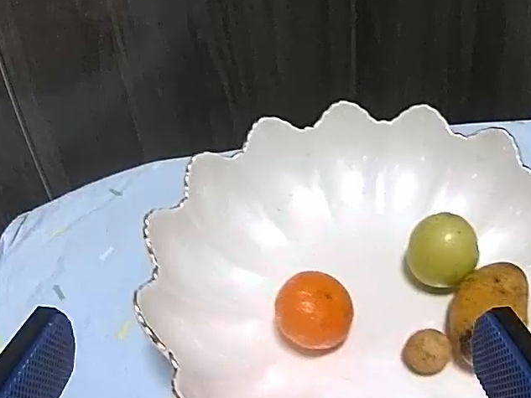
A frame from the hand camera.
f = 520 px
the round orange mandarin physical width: 2 inches.
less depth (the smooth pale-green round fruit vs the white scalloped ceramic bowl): The smooth pale-green round fruit.
